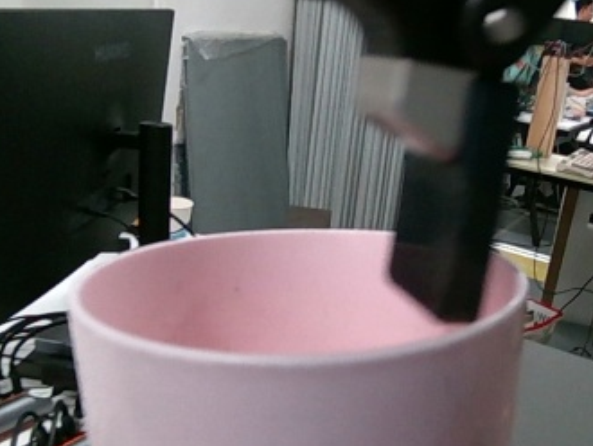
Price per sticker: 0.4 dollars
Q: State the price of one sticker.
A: One sticker costs 0.4 dollars.
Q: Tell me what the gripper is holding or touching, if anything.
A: Possibly a pale, blurry object
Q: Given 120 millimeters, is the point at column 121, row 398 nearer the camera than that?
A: yep
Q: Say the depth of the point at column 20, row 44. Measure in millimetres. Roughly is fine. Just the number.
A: 688
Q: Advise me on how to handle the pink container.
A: Grip it gently by the rim or sides and keep it upright so it doesn't tip over.
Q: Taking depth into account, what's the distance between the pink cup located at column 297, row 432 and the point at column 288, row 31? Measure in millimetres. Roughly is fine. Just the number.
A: 2614
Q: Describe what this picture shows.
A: A dark gripper reaches over a large pink container in a cluttered office or lab, with a black monitor on the left and grey panels and desks behind.
